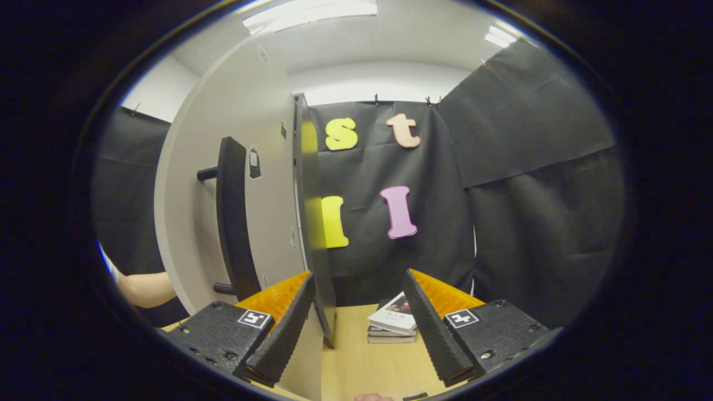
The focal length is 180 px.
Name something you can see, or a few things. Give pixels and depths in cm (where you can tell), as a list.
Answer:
- open cabinet door (262, 189): 22.3 cm
- wooden table (356, 362)

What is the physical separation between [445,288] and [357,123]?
1.042 metres

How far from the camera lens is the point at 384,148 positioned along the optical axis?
0.910 meters

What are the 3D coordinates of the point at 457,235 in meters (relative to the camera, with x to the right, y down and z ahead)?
(0.519, 0.184, 0.811)

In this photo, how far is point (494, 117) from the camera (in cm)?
51.7

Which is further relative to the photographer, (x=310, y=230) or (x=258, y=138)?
(x=310, y=230)

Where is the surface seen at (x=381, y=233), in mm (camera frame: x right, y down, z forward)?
(121, 162, 880)

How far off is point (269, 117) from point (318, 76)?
3.953ft

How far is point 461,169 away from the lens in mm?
810

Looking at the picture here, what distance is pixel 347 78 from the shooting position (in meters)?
0.970

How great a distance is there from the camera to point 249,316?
0.061m

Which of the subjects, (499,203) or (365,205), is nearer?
(499,203)

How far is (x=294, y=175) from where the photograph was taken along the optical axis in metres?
0.417

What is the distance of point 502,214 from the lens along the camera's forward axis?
608 mm

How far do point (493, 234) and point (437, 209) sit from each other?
0.334 meters

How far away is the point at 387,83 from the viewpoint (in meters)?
0.944

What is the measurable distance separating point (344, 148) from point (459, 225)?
0.777 metres

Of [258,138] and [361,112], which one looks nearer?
[258,138]
